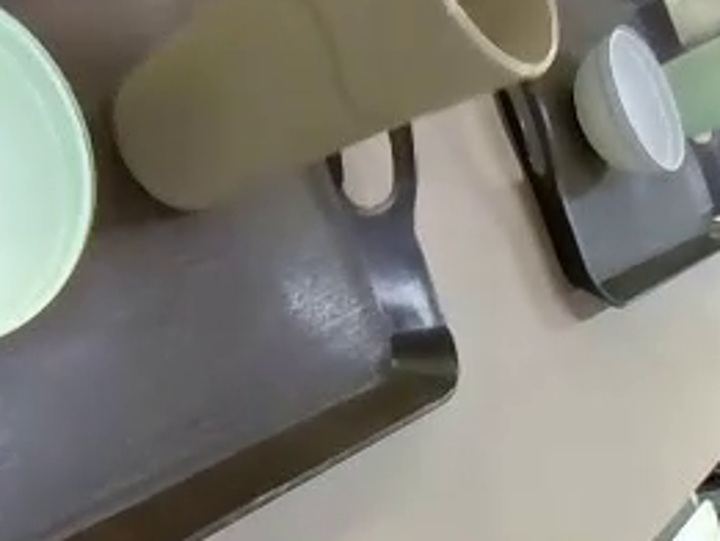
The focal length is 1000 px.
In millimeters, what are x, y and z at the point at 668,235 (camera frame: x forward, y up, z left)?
(817, 33, -258)

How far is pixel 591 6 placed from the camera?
837 mm

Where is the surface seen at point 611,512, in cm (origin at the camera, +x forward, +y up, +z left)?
(61.2, -15.3, -16.0)

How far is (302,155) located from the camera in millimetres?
370

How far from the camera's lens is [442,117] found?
600 mm

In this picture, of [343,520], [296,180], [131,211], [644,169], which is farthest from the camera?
[644,169]

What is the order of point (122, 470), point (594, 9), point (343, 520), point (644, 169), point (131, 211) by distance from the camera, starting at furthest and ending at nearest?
point (594, 9)
point (644, 169)
point (343, 520)
point (131, 211)
point (122, 470)

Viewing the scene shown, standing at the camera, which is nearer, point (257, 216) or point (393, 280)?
point (257, 216)

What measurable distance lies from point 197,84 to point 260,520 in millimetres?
174

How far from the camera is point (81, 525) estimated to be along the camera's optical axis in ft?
1.088

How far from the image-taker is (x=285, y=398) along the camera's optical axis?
42.7 centimetres

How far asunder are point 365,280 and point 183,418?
0.140 meters

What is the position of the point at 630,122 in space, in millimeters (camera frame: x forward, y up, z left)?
(673, 106, -184)

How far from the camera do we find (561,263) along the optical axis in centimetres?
66.0

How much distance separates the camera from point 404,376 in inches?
19.06

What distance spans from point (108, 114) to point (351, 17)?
135 millimetres

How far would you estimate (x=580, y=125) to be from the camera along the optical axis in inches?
28.77

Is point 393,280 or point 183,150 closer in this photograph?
point 183,150

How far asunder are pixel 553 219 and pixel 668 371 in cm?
18.2

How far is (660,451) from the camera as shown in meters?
0.694

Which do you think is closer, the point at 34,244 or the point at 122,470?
the point at 34,244

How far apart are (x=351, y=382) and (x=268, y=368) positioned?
0.052 metres

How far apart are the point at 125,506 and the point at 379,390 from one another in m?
0.157
